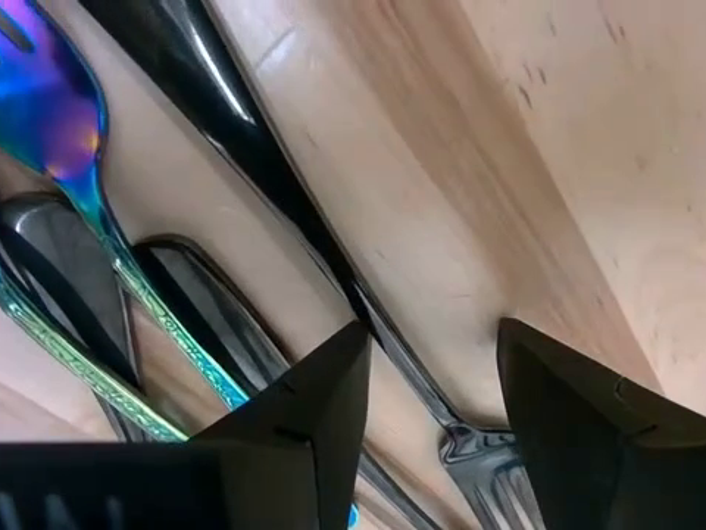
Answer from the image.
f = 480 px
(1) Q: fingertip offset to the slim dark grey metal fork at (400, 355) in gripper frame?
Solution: 0.4 inches to the left, 0.1 inches down and 0.0 inches back to reach the slim dark grey metal fork at (400, 355).
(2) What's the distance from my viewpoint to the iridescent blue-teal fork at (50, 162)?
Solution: Approximately 3.2 inches.
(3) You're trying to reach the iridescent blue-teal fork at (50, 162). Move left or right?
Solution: Left, no doubt.
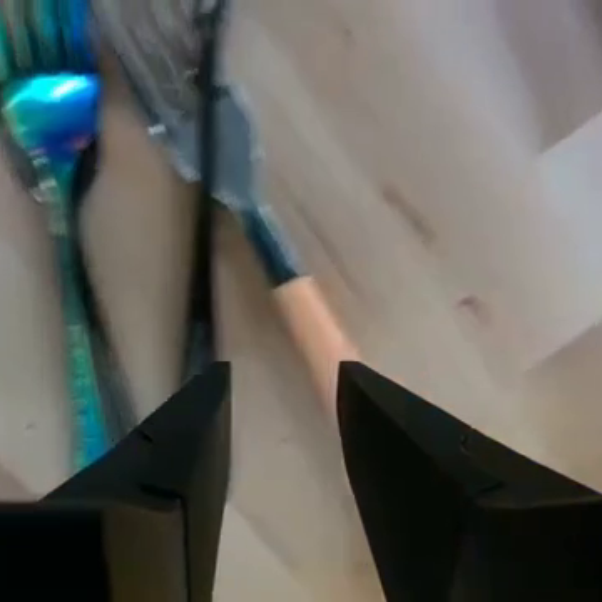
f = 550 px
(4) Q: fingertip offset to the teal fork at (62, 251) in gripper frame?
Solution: 2.4 inches to the left, 0.6 inches up and 1.9 inches forward to reach the teal fork at (62, 251).
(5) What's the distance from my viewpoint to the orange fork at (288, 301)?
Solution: Approximately 6.2 inches.
